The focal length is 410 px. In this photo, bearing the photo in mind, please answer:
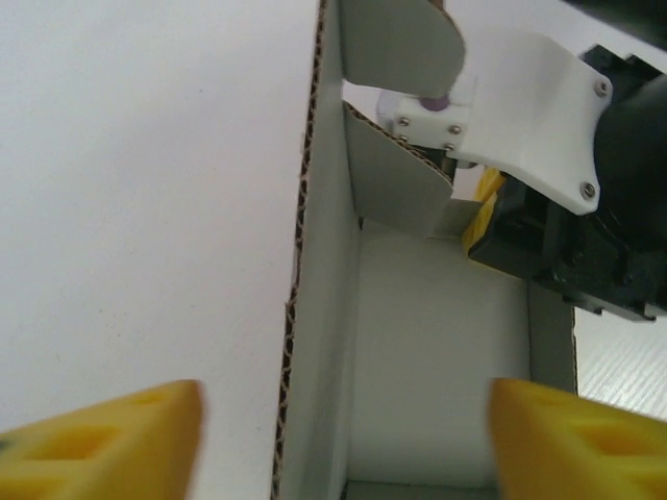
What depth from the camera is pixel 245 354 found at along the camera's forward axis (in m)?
0.237

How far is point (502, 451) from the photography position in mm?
86

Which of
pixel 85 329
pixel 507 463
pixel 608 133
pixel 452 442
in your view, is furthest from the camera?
pixel 85 329

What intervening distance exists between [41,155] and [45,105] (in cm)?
3.9

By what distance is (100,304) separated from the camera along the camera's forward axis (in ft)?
0.815

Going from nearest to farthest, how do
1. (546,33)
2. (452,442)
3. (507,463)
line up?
(507,463) < (452,442) < (546,33)

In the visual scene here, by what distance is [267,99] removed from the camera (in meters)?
0.278

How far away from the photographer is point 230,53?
28.9 centimetres

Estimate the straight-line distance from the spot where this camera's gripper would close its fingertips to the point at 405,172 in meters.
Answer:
0.084

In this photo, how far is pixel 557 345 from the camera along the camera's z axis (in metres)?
0.202

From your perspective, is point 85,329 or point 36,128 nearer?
point 85,329

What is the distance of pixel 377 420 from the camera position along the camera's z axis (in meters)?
0.220

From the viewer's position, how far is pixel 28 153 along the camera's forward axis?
10.89 inches

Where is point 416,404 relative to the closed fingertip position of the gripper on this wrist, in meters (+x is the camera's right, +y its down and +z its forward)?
(0.045, 0.049, 0.128)

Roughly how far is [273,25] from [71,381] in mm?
270

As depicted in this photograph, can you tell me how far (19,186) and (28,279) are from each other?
6.6 centimetres

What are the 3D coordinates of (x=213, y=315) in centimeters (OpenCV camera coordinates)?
(-7.0, 3.9, 24.4)

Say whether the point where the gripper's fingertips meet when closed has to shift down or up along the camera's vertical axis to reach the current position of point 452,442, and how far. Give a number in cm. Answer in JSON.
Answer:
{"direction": "down", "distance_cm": 6.7}

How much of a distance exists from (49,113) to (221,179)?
5.40 inches

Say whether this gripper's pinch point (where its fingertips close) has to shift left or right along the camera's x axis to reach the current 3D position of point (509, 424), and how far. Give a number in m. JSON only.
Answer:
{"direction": "right", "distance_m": 0.035}

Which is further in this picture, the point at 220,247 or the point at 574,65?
the point at 220,247

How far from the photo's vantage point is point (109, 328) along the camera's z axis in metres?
0.244

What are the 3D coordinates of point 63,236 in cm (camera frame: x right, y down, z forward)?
(-17.2, -0.8, 26.0)

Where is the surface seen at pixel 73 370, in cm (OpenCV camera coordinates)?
(-15.2, 7.1, 24.0)

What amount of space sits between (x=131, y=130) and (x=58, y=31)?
0.107 metres

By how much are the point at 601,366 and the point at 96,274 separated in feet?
0.989

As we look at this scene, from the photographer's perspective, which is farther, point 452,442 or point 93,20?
point 93,20
